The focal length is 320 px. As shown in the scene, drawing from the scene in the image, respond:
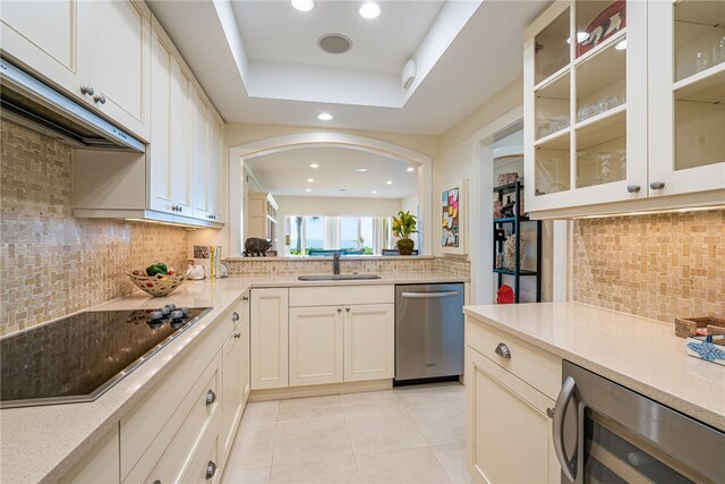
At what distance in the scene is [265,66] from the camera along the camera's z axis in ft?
8.06

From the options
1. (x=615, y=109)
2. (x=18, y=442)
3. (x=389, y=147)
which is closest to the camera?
(x=18, y=442)

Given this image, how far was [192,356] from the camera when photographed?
116 centimetres

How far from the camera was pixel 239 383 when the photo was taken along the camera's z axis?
81.3 inches

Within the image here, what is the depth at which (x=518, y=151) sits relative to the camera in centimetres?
288

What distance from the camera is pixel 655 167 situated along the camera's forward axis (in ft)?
3.34

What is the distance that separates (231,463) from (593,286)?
7.01 feet

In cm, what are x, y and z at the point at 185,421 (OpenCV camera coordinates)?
(-60, 60, 108)

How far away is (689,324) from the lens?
1050mm

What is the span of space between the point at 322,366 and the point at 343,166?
149 inches

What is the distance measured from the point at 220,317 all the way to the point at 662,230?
193 centimetres

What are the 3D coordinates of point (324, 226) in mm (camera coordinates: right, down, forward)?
(-1244, -520, 10562)

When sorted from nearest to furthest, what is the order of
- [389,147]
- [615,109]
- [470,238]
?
[615,109], [470,238], [389,147]

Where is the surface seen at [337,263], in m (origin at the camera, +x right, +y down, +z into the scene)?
(-0.24, 0.20, 3.04)

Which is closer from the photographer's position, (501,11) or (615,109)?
(615,109)

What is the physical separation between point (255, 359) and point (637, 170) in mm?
2498

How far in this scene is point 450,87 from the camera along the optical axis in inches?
89.2

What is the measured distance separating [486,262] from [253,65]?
2.39m

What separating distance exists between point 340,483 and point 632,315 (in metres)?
1.59

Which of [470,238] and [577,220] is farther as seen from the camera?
[470,238]

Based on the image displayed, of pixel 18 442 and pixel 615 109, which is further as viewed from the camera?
pixel 615 109

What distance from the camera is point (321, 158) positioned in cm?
502

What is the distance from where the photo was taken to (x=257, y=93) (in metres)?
2.42
